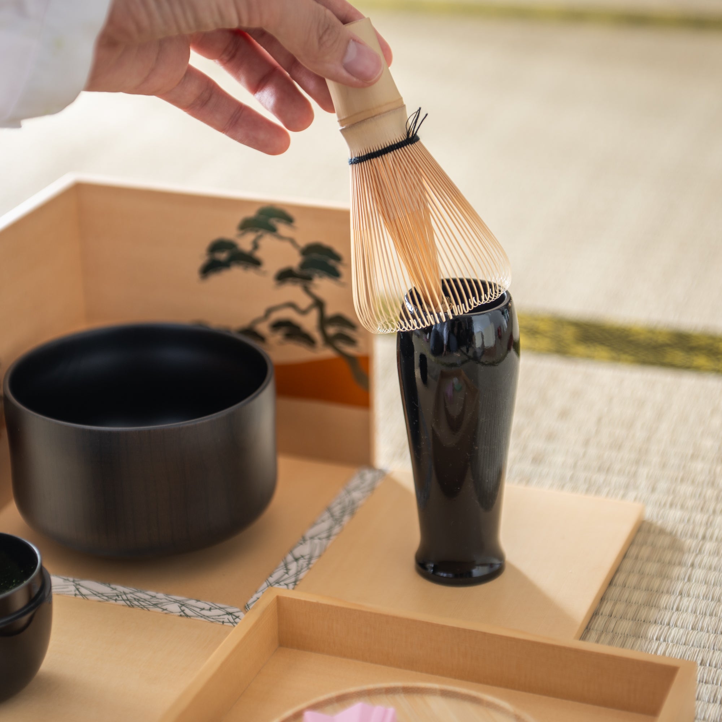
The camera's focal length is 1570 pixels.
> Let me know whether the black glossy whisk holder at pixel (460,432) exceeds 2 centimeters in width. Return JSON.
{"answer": true}
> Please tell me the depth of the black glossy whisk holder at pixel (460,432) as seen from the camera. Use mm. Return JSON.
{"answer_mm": 538}
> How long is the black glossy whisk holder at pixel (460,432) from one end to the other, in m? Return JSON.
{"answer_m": 0.105}
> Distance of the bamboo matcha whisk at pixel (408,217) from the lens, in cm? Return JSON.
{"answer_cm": 51.4}
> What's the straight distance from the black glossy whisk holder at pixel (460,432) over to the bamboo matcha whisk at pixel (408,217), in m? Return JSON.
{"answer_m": 0.078}
